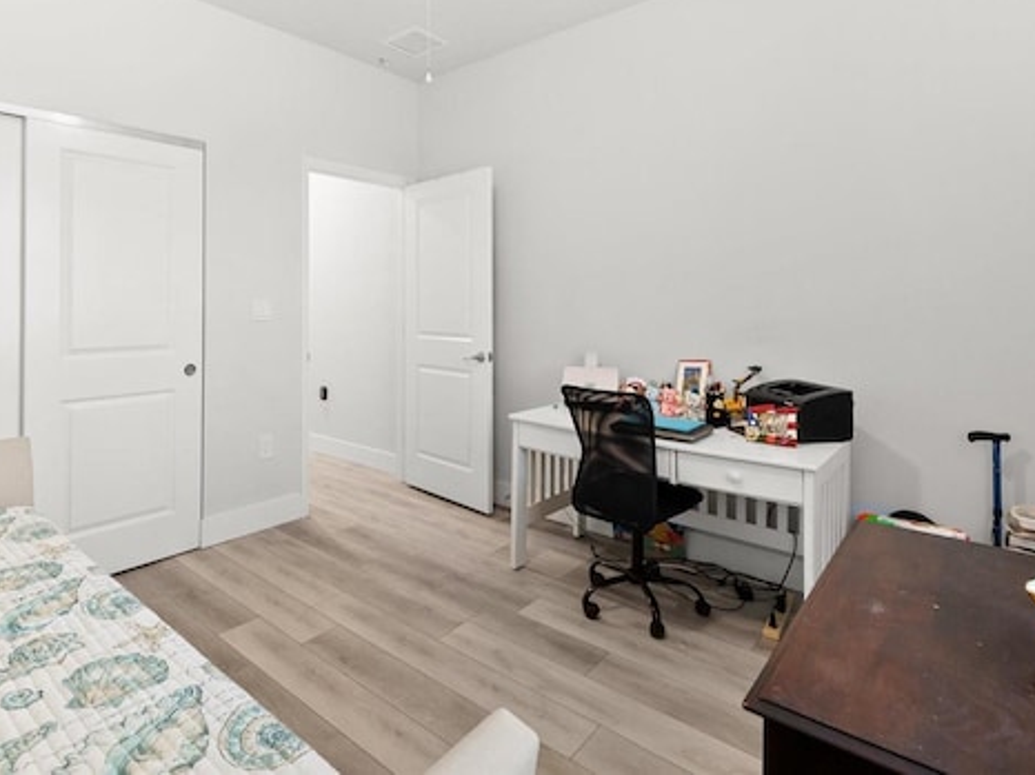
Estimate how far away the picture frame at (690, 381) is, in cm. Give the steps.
Opposite edges: (692, 359), (692, 403)
True size ≈ 21.2 cm
Size in pixels = 403 - 359 = 44 px
Focal length ≈ 620 px
Depth = focal length · true size / size in pixels = 620 · 21.2 / 44 = 298.7 cm
